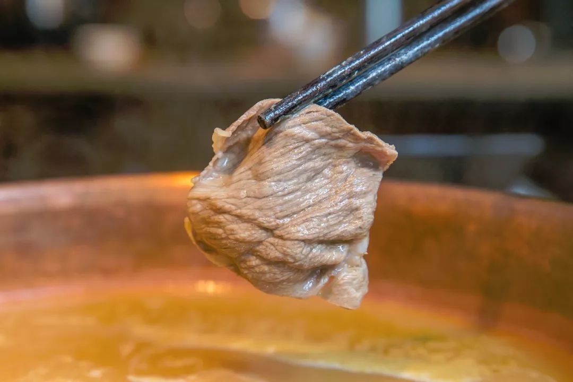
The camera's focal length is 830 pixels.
1. camera to the slice of cooked meat at pixel <291, 202> distance pls
No need to be exact. Answer in a sentence.
It's 27cm away.
2. Let me know the depth of the spot at <234, 235>. No need to be exact. Tell me briefly.
Around 27cm.
3. Quick one: depth of the spot at <338, 155>? No need to be exact. Tell me briefly.
28cm from the camera.
4. closer to camera: the spot at <337, 74> or the spot at <261, 318>? Tell me briefly.
Closer: the spot at <337, 74>
5. If you stretched a string from the spot at <338, 155> straight to the slice of cooked meat at pixel <291, 202>, how long would it be? No need to be exact. Tell me briefly.
About 2cm apart.
